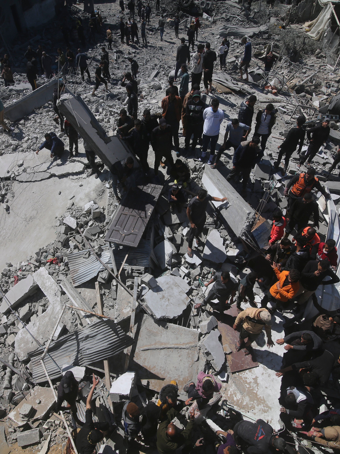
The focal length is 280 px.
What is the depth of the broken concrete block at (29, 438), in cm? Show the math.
Edges: (17, 441), (40, 435)
Physical span ≈ 37.8 cm
Apparent span = √((40 − 17)² + (441 − 435)²) = 24 px
Depth = focal length × physical span ÷ apparent span = 280 × 37.8 ÷ 24 = 441.0 cm
